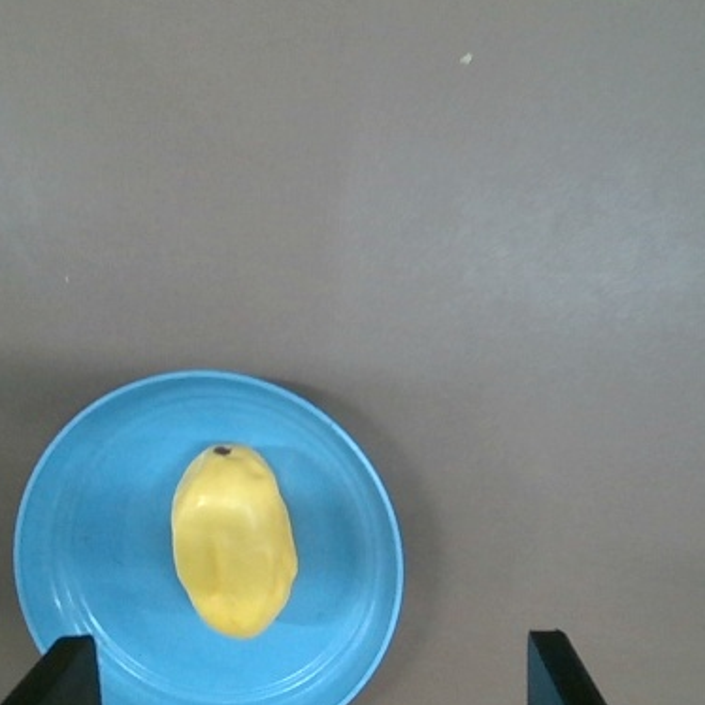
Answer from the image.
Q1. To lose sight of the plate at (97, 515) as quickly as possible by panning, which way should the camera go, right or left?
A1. right

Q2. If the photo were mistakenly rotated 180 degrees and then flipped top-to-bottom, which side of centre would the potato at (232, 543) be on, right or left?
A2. right

